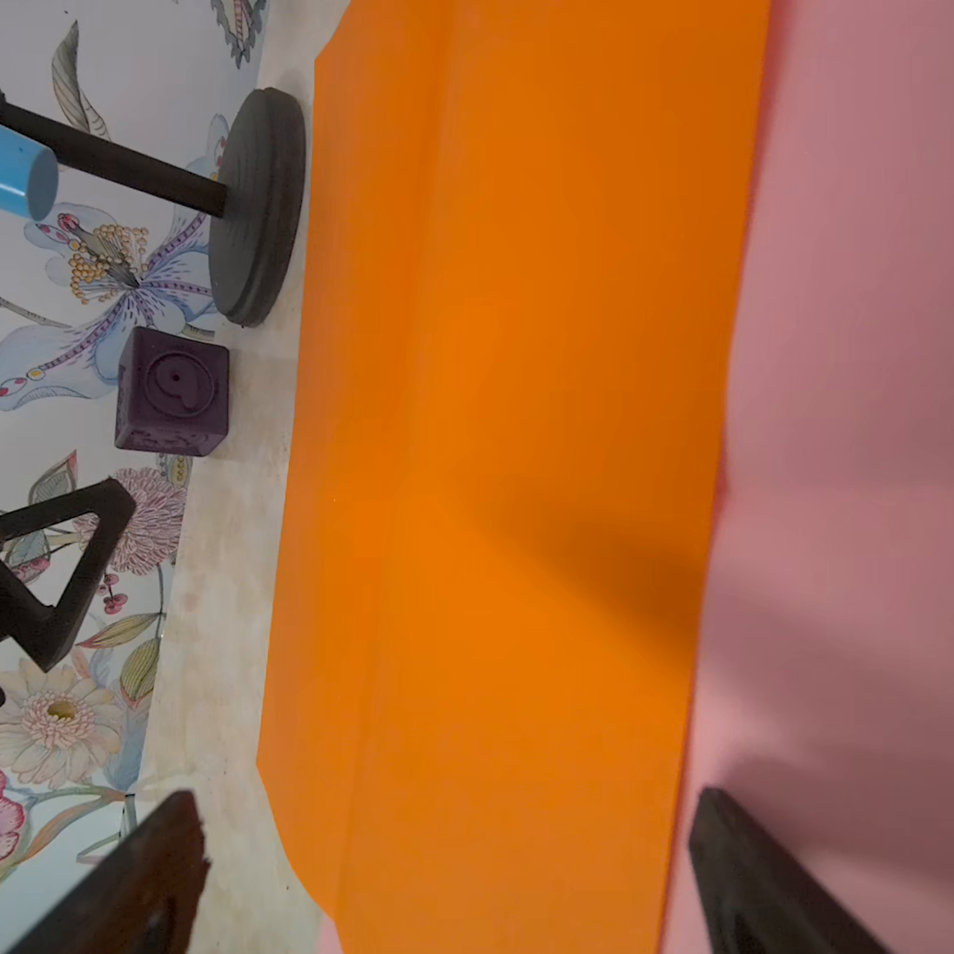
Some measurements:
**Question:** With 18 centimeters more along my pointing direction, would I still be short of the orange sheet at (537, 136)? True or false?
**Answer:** False

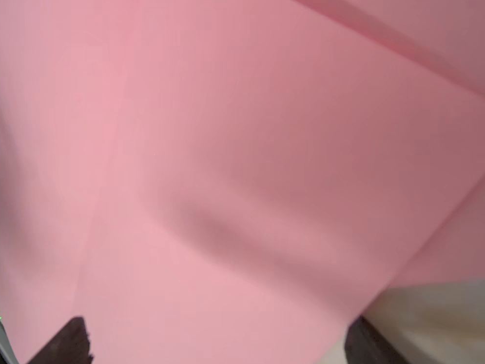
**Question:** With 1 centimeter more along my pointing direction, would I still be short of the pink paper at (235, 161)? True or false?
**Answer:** True

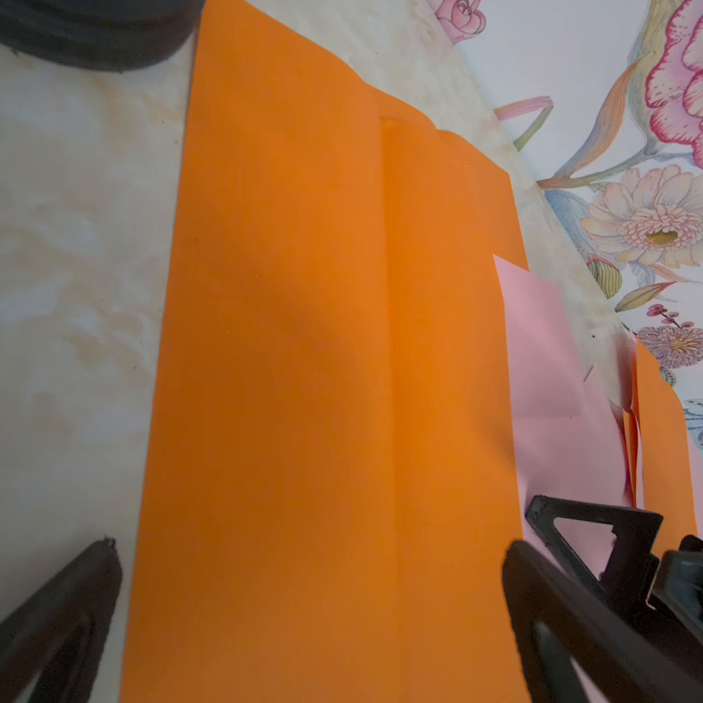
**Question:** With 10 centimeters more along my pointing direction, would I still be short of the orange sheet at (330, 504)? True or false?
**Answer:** False

